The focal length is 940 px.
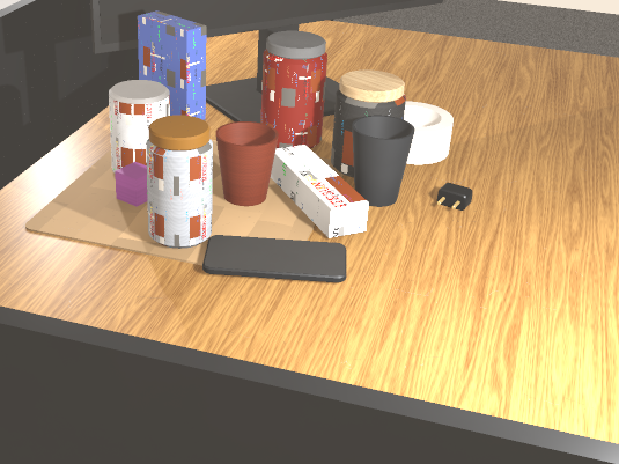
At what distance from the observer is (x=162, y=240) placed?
3.335ft

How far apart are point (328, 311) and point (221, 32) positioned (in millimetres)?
543

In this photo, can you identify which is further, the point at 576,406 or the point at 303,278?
the point at 303,278

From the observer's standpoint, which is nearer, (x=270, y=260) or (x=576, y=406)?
(x=576, y=406)

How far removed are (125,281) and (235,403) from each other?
34.3cm

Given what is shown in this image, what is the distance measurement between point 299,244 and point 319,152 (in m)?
0.28

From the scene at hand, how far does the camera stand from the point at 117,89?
113.0 centimetres

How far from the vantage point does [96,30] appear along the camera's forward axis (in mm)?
1209

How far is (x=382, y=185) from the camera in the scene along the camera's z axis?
1128 mm

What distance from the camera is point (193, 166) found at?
38.40 inches

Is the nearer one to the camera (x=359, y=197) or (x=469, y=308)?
(x=469, y=308)

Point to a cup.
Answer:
[245, 161]

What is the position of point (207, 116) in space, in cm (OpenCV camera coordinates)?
(-14.9, -16.9, 136.6)

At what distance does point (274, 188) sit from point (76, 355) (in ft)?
1.73

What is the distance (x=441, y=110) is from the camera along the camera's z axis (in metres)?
1.31

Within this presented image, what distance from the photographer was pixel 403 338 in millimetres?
908

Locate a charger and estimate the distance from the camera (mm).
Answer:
[455,196], 1144 mm

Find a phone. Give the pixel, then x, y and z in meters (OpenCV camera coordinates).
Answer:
(275, 258), at (-0.036, 0.028, 1.003)

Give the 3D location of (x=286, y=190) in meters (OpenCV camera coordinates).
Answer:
(-0.028, -0.051, 1.152)

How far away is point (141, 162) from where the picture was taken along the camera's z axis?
1.14 m
